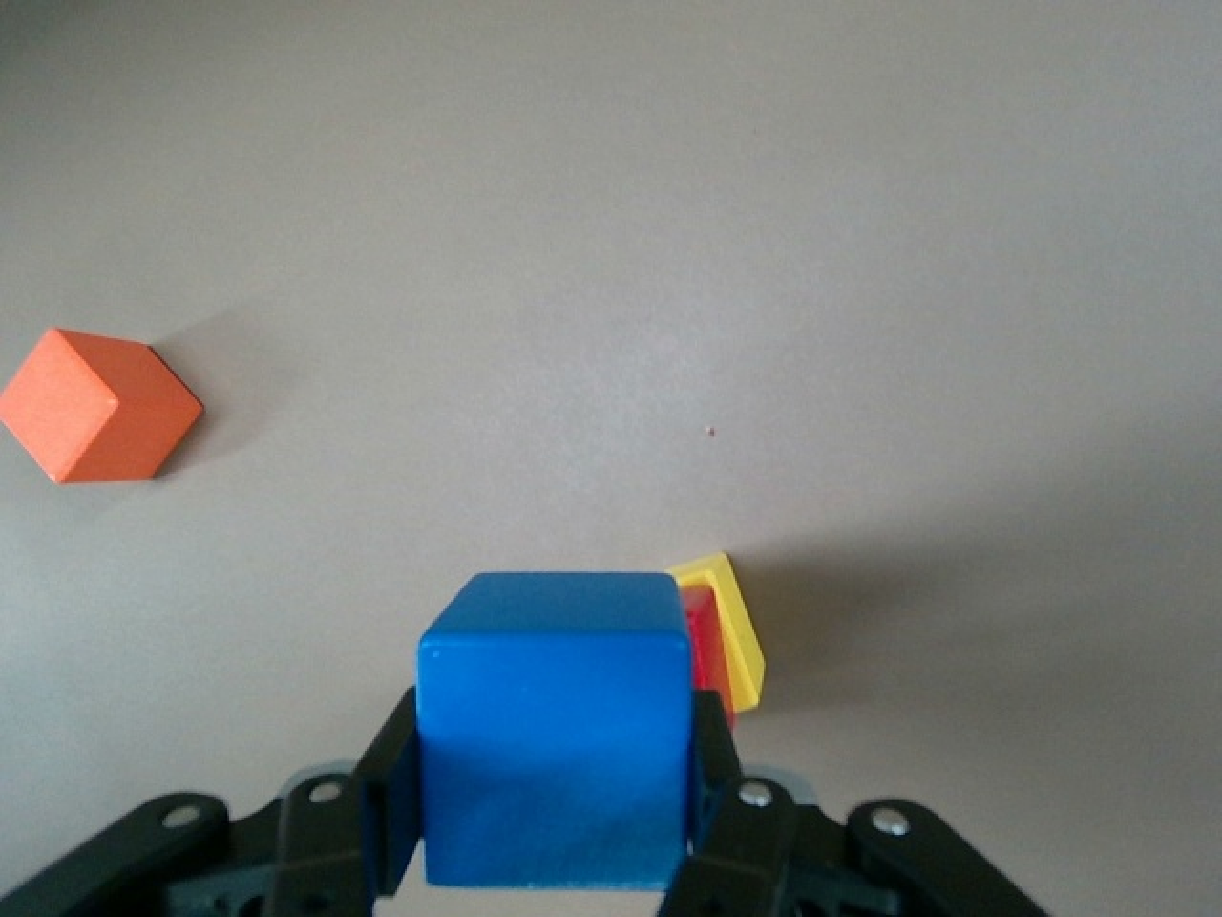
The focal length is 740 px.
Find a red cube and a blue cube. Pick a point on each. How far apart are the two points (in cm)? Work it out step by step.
Red cube: pixel (709, 646), depth: about 23.1 cm
Blue cube: pixel (554, 726), depth: about 13.7 cm
Offset in the image plane: about 4.1 cm
Depth offset = 23.1 - 13.7 = 9.4 cm
Straight-line distance = sqrt(offset in the image plane^2 + depth offset^2) = sqrt(4.1^2 + 9.4^2) = 10.3 cm
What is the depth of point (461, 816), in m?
0.14
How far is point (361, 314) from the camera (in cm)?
33.9
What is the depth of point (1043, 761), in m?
0.27
